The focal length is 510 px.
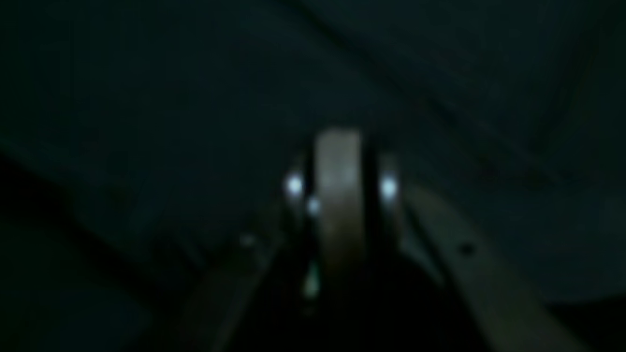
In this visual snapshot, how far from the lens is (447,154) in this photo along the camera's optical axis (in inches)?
6.89

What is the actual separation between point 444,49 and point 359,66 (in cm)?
3.3

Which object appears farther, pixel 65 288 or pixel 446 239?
pixel 65 288

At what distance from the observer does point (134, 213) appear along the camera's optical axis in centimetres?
15.6

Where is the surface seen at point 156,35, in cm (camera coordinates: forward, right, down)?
(17.2, -4.9, -4.4)

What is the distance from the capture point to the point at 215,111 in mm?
168

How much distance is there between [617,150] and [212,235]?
150 millimetres

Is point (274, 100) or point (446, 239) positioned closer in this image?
point (446, 239)

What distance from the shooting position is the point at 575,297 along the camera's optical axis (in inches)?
6.47

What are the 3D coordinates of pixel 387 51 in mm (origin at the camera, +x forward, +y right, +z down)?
(182, 27, -43)

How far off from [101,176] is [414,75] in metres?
0.107

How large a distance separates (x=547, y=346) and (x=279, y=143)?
0.391 ft

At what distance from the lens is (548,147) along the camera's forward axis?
182 mm

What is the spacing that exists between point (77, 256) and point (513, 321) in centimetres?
12.7

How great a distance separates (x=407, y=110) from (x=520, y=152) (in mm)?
44

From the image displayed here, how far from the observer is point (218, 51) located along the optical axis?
0.568ft

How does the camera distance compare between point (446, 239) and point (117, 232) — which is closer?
point (446, 239)

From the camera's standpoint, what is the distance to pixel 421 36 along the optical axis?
18.5 centimetres

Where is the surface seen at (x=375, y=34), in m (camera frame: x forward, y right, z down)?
(0.183, 0.023, -0.050)

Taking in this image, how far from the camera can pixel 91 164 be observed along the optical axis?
0.158 m

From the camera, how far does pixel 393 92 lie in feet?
0.584
